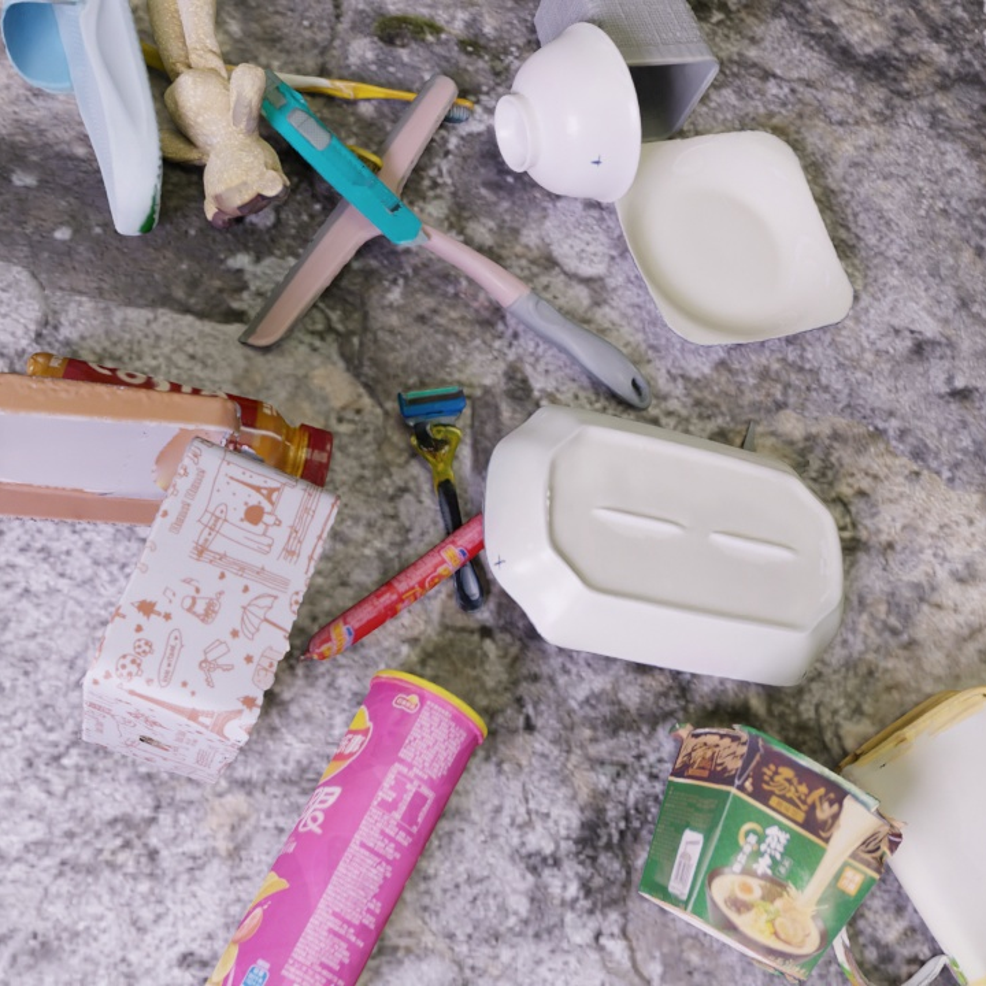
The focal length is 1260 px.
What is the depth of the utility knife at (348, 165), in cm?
80.2
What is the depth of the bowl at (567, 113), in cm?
83.6
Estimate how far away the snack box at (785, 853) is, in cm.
71.3
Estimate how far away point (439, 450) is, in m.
0.76
